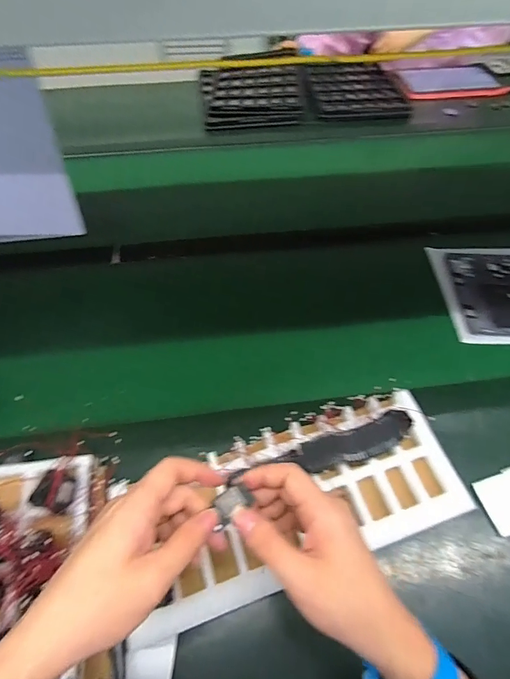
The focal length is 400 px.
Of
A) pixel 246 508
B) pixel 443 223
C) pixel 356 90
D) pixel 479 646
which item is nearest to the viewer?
pixel 246 508

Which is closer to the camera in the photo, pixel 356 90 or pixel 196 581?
pixel 196 581

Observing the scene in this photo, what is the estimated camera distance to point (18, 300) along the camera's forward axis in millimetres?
630

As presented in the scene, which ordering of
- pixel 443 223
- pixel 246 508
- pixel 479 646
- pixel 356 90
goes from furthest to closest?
1. pixel 356 90
2. pixel 443 223
3. pixel 479 646
4. pixel 246 508

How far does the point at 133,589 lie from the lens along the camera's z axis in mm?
235

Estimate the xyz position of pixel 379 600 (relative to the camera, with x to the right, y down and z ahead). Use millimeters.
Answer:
(81, 169, 257)

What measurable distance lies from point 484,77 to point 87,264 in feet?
3.834

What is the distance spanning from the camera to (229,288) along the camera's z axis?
784mm

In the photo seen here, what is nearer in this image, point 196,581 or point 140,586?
point 140,586

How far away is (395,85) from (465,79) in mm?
259

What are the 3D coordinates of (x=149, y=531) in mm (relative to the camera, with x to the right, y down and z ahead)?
(-68, 124, 257)

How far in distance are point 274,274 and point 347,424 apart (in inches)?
15.65

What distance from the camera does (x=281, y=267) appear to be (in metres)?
0.786

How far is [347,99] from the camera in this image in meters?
0.988

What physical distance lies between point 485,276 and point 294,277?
33.0 centimetres

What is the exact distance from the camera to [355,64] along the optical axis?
1.104 metres

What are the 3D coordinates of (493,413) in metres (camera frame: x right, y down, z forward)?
(0.306, 0.096, 0.509)

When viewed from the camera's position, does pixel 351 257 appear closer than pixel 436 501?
No

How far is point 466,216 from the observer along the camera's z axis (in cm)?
74.6

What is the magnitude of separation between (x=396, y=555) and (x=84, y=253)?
24.63 inches

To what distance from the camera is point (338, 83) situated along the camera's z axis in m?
1.031

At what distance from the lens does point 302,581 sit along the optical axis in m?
0.258

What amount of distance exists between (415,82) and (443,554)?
1236 millimetres
